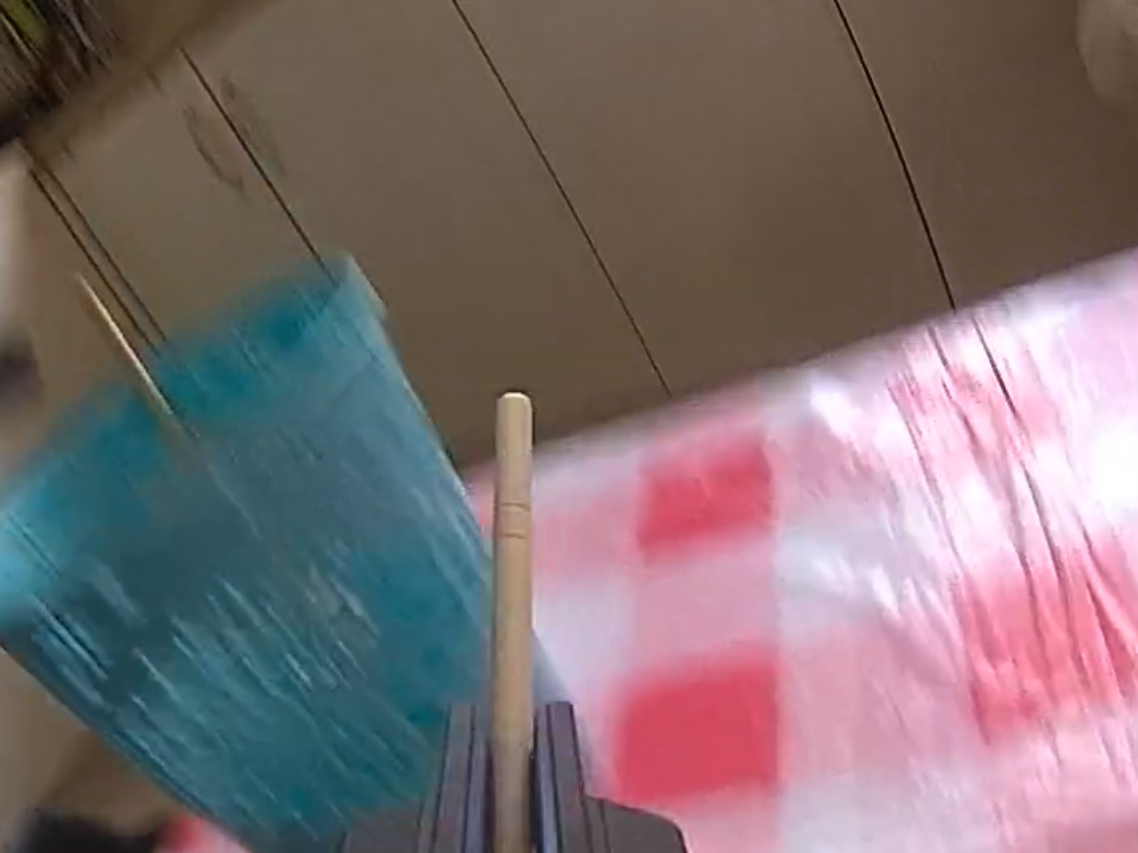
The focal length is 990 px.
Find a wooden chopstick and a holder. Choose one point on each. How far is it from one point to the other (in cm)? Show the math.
Wooden chopstick: at (509, 705), depth ≈ 13.0 cm
Holder: at (251, 579), depth ≈ 20.0 cm
Difference in the image plane ≈ 5.5 cm
Depth difference = 20.0 - 13.0 = 7.0 cm
Straight-line distance = sqrt(difference in the image plane^2 + depth difference^2) = sqrt(5.5^2 + 7.0^2) = 8.9 cm
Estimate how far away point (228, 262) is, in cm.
136.7
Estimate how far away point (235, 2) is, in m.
1.08
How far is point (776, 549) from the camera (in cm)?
33.4
